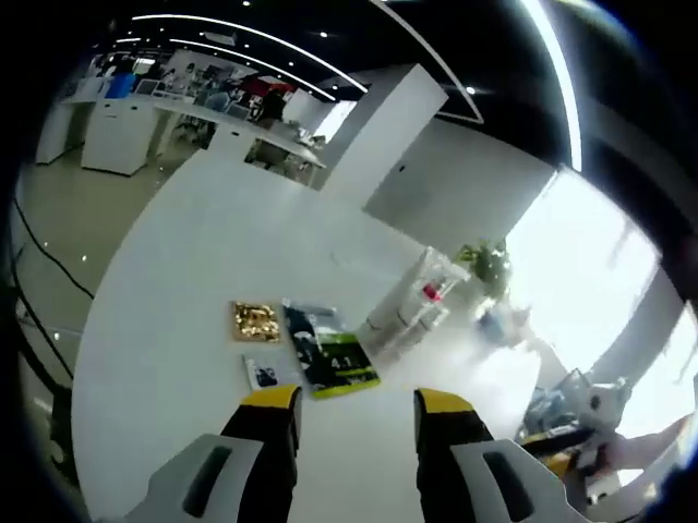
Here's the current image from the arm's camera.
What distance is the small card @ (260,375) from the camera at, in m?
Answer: 0.22
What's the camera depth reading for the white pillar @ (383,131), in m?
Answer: 2.28
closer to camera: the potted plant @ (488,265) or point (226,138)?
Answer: potted plant @ (488,265)
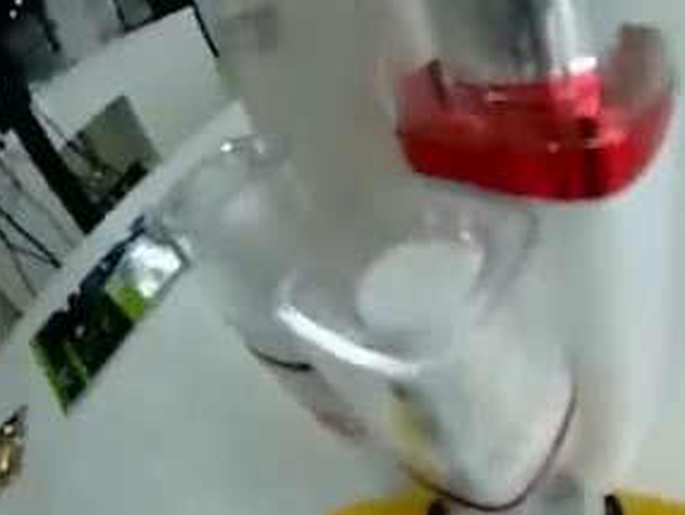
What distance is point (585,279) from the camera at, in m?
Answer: 0.07
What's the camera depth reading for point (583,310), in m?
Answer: 0.07
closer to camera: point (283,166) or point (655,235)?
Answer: point (655,235)
